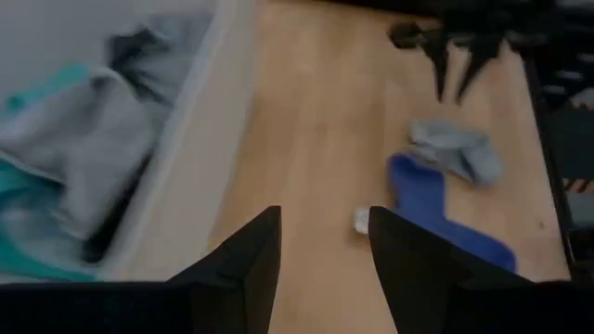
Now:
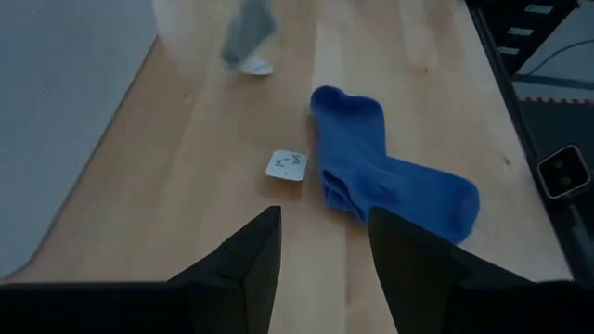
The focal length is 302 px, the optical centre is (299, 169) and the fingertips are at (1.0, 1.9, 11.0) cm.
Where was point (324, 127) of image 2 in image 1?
[399, 193]
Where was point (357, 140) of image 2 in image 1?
[424, 205]
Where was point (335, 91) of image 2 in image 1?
[408, 160]
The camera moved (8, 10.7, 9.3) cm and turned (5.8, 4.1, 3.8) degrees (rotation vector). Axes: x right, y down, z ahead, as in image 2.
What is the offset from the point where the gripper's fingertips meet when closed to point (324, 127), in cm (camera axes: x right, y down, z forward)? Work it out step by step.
Same point in image 1: (399, 193)
Lens distortion: small
Corrected for the turn = (399, 193) rotated by (-5.8, -4.1, -3.8) degrees = (379, 217)
Parallax in y = 217 − 127 = 90 px
Pixels from centre = 217 − 169 = 48 px
Depth = (focal length × move down − pixels from centre × move ahead) ÷ parallax = (302 × 10.7 − 48 × 9.3) ÷ 90 = (3231.4 − 446.4) ÷ 90 = 2785 ÷ 90 = 30.9 cm
Right of the camera = (x − centre x) × depth ÷ focal length = (324 − 299) × 30.9 ÷ 302 = 2.6 cm
Down from the camera = (y − centre y) × depth ÷ focal length = (127 − 169) × 30.9 ÷ 302 = -4.3 cm
From the fingertips = (right, down, depth) − fingertips = (2.6, -4.3, 30.9) − (1.0, 1.9, 11.0) = (1.6, -6.2, 19.9) cm
Would closing now pinch that exact spot? no
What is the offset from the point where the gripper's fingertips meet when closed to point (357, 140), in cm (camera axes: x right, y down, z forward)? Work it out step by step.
Same point in image 1: (424, 205)
Lens distortion: small
Corrected for the turn = (424, 205) rotated by (-5.8, -4.1, -3.8) degrees = (404, 227)
Parallax in y = 227 − 140 = 87 px
Pixels from centre = 227 − 169 = 58 px
Depth = (focal length × move down − pixels from centre × move ahead) ÷ parallax = (302 × 10.7 − 58 × 9.3) ÷ 87 = (3231.4 − 539.4) ÷ 87 = 2692 ÷ 87 = 30.9 cm
Right of the camera = (x − centre x) × depth ÷ focal length = (357 − 299) × 30.9 ÷ 302 = 5.9 cm
Down from the camera = (y − centre y) × depth ÷ focal length = (140 − 169) × 30.9 ÷ 302 = -3.0 cm
From the fingertips = (right, down, depth) − fingertips = (5.9, -3.0, 30.9) − (1.0, 1.9, 11.0) = (4.9, -4.9, 19.9) cm
Would closing now pinch that exact spot? no
